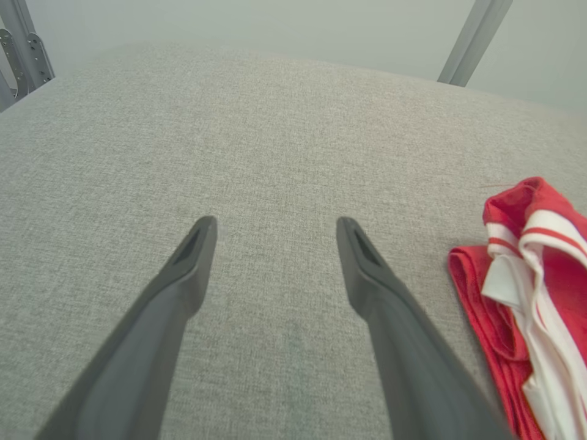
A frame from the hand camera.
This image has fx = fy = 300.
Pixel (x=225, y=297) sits 15cm from the camera.
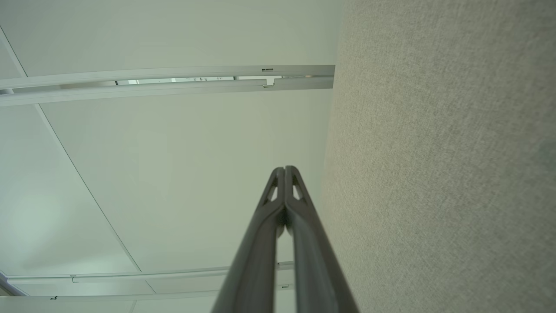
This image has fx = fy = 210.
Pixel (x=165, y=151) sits 73cm from the camera.
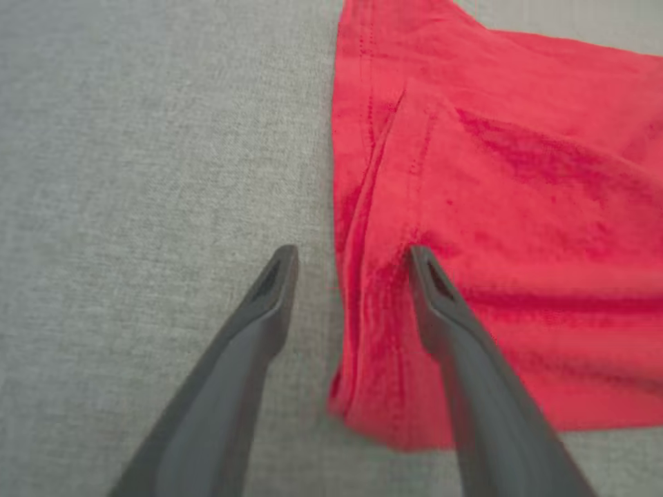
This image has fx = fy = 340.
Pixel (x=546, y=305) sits 11cm from the camera.
